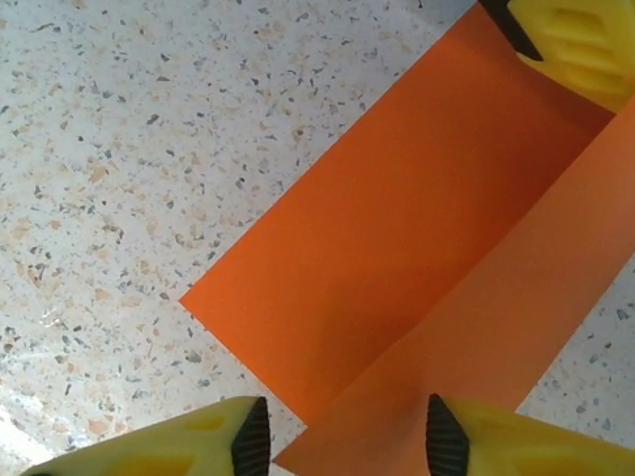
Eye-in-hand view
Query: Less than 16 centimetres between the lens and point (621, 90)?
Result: Yes.
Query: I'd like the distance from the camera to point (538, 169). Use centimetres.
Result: 16.7
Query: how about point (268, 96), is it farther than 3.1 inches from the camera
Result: Yes.
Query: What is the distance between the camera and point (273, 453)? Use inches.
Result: 6.0
